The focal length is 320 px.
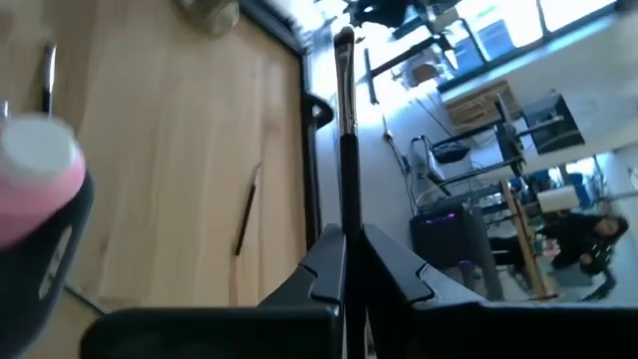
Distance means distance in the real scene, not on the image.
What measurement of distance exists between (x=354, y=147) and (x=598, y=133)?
19.091 ft

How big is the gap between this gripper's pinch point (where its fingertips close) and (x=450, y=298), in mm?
51

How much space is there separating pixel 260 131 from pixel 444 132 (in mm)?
4939

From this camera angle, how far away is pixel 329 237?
91 millimetres

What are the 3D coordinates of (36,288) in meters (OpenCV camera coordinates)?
(-0.187, 0.071, 0.207)

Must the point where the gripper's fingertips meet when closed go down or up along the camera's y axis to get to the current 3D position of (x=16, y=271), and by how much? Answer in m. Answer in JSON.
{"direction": "down", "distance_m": 0.044}

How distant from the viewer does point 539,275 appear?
248.9 cm

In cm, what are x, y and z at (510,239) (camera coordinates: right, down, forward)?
(169.7, 55.2, 294.1)

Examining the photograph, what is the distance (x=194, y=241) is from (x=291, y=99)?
33.6cm

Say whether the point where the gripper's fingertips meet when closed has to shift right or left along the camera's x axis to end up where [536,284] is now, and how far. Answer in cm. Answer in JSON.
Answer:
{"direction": "right", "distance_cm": 162.9}

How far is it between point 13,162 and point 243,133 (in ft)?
1.145

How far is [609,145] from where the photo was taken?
4.389 metres

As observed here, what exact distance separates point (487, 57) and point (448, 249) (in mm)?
3596

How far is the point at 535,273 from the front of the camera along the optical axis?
8.210ft

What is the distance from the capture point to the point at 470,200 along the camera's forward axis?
2933 mm

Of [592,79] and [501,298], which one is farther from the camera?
[592,79]

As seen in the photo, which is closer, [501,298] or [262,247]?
[262,247]

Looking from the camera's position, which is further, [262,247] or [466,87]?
[466,87]

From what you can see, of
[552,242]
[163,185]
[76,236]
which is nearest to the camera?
[76,236]

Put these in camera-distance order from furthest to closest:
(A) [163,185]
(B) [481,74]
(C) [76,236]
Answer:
1. (B) [481,74]
2. (A) [163,185]
3. (C) [76,236]

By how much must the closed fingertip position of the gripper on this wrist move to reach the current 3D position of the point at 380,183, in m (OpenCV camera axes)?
(0.451, 0.019, 2.621)

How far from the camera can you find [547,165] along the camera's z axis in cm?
384.4

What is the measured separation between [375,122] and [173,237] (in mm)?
2851

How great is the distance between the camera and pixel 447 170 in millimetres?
3729

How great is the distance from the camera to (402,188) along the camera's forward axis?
120.49 inches

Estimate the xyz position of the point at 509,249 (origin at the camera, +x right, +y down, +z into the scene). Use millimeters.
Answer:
(1691, 645, 2947)

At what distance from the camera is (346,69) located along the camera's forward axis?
0.375 ft
